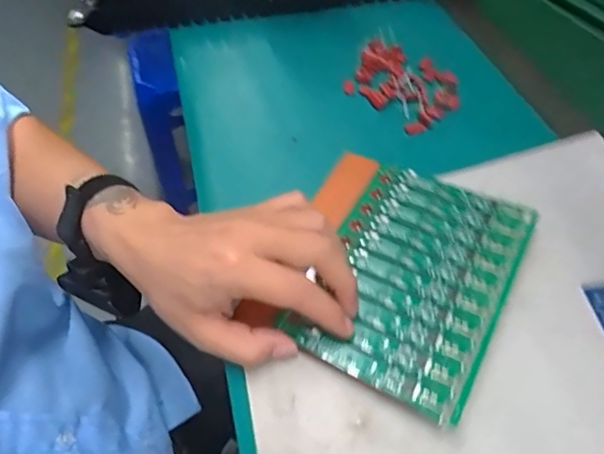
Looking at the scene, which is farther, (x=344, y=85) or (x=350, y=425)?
(x=344, y=85)

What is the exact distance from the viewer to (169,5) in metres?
0.539

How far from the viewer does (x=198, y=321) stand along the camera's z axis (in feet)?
0.923

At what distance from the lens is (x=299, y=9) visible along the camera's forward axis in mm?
518

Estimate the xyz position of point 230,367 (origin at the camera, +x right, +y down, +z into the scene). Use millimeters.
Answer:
(-45, 88, 296)

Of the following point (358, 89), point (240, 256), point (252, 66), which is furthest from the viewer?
point (252, 66)

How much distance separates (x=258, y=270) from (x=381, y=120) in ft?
0.719

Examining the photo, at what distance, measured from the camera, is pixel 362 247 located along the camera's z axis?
0.330 meters

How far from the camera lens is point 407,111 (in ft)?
1.375

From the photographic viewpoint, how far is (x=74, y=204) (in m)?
0.339

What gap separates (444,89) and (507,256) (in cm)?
18.1

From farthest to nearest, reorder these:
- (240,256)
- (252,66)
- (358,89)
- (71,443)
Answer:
(252,66), (358,89), (71,443), (240,256)

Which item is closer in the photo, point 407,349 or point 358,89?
point 407,349

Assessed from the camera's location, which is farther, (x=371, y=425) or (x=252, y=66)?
(x=252, y=66)

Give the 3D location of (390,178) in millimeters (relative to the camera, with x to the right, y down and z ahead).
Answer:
(69, -38, 365)

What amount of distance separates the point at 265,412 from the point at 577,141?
312mm

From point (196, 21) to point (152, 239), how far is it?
33.6 centimetres

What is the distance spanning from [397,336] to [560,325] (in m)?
0.106

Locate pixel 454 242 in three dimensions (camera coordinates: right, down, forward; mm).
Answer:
(105, 10, 324)

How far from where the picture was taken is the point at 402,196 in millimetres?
353

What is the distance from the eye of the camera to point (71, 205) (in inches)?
13.36

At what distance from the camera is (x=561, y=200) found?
0.352m

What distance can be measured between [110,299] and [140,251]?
7.7 centimetres
